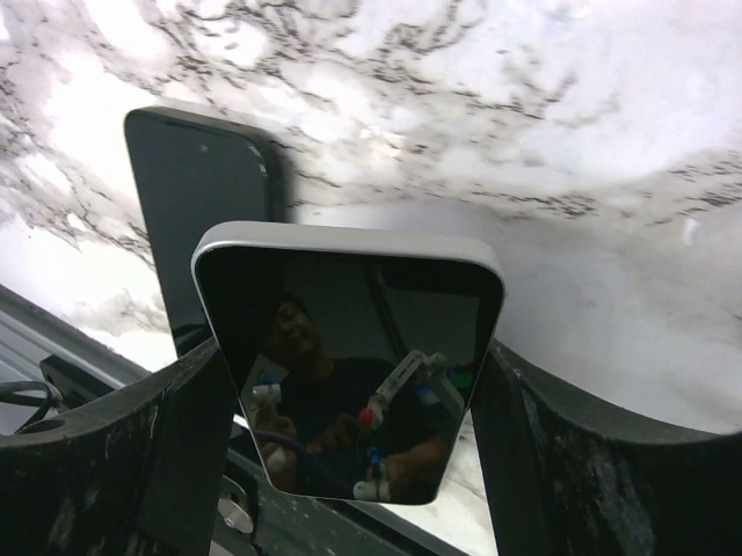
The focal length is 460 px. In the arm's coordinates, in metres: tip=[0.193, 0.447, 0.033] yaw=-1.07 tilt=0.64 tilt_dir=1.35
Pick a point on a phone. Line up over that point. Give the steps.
Phone: at (354, 333)
Where the gripper would land: (355, 340)
Offset right in the picture ≈ 0.016 m
Offset up in the picture ≈ 0.022 m
Picture right, in the arm's axes = (cos(yaw), sin(yaw)) = (cos(-1.07), sin(-1.07)) = (0.480, -0.877)
Picture up, in the arm's axes = (-sin(yaw), cos(yaw)) = (0.877, 0.480)
Move = offset right × picture right + offset up × picture up = 0.016 × (0.480, -0.877) + 0.022 × (0.877, 0.480) = (0.027, -0.003) m
Goal = tip + move = (0.193, 0.447) + (0.027, -0.003) = (0.220, 0.444) m
Length of the move = √(0.027² + (-0.003)²) = 0.027 m
Lined up to begin with (within 0.02 m)? 0.027 ≥ 0.02, so no
